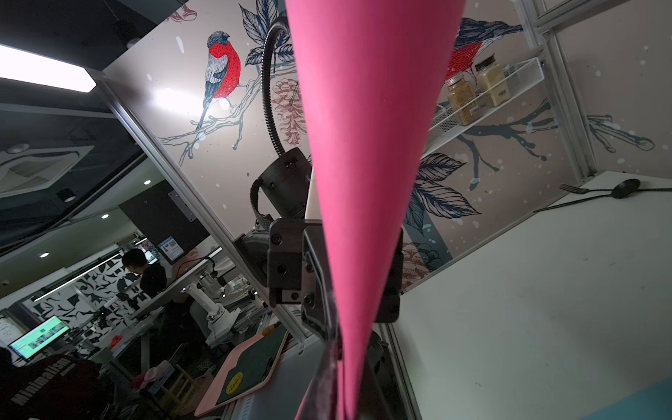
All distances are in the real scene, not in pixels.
Quick check: how far is pixel (x=225, y=377) from pixel (x=409, y=395)?
Answer:
74.8 cm
Quick check: how far is pixel (x=170, y=139) from pixel (x=324, y=413)?
Answer:
82.7 cm
Quick check: how far is pixel (x=121, y=64) from pixel (x=508, y=48)?
Answer:
102.8 cm
Seen from the camera, which is farther off, pixel (x=409, y=395) or pixel (x=121, y=64)?
Answer:
pixel (x=121, y=64)
What is the distance between the camera and pixel (x=561, y=116)?
Answer:
70.8 cm
